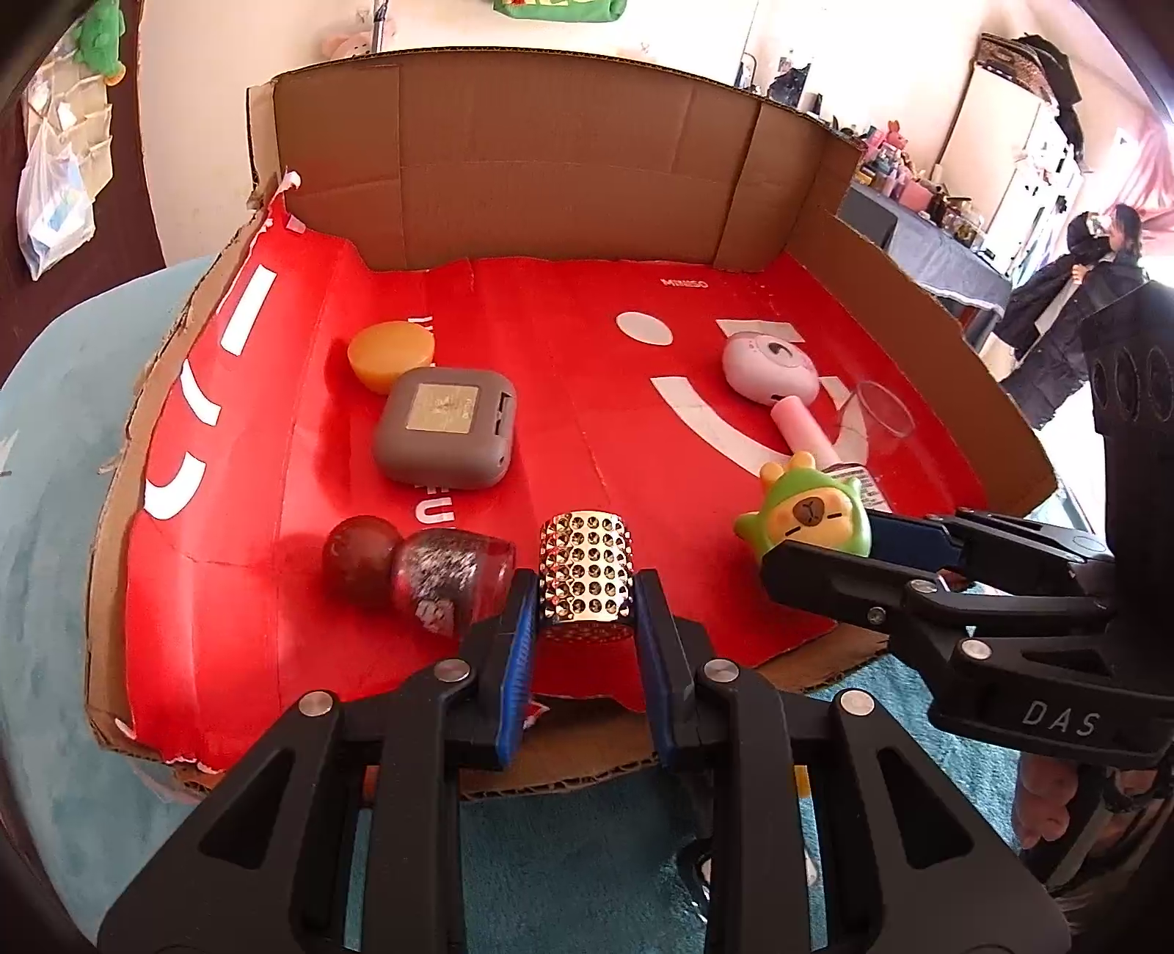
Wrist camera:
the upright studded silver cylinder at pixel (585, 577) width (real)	0.024 m
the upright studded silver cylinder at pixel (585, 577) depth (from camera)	0.107 m
